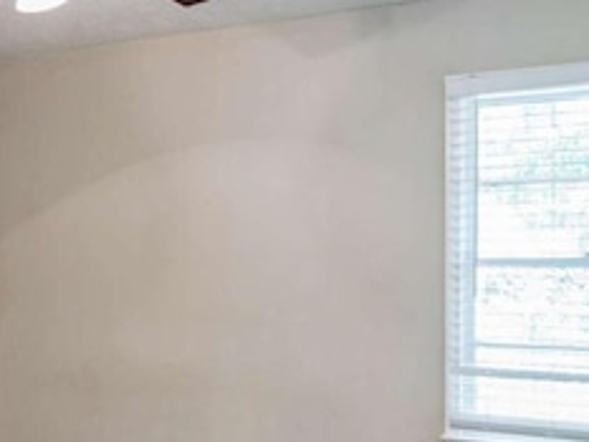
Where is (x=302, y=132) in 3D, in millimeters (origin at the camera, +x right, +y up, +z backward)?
(37, 380, -3261)

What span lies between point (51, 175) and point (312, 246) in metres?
1.50

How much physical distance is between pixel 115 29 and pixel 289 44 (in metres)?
0.84

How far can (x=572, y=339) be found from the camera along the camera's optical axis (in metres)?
2.74

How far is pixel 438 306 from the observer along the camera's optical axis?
9.70ft

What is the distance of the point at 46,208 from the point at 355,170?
1.69m

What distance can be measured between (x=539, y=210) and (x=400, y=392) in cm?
93

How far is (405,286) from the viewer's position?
302 centimetres

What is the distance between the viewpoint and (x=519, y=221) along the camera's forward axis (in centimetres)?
285

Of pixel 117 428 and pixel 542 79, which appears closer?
pixel 542 79

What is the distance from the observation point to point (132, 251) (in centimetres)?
359

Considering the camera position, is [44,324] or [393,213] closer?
[393,213]

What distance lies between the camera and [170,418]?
347cm

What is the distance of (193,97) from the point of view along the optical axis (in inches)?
138

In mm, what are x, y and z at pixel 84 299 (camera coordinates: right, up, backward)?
(-1065, -410, -3692)

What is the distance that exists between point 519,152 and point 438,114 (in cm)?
36

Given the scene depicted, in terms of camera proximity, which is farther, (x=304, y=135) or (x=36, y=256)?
(x=36, y=256)

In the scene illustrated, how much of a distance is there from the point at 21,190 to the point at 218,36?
1.36 m

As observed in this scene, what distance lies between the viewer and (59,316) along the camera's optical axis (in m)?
3.76

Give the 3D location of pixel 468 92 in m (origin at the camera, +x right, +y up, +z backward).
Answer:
(0.70, 0.50, -2.94)

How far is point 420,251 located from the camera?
3.00m
